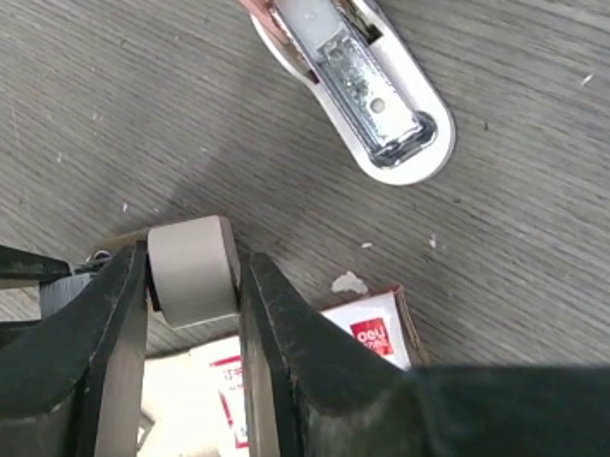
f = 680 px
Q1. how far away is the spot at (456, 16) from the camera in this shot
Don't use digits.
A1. Nineteen centimetres

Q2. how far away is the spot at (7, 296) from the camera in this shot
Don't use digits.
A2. Twenty-five centimetres

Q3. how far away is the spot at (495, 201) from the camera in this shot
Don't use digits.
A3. Nineteen centimetres

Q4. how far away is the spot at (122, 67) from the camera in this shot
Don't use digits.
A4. Twenty-three centimetres

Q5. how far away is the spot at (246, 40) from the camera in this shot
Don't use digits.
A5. Twenty-one centimetres

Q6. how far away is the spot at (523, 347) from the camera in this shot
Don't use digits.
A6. Nineteen centimetres

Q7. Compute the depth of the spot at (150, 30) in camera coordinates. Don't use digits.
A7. Twenty-two centimetres

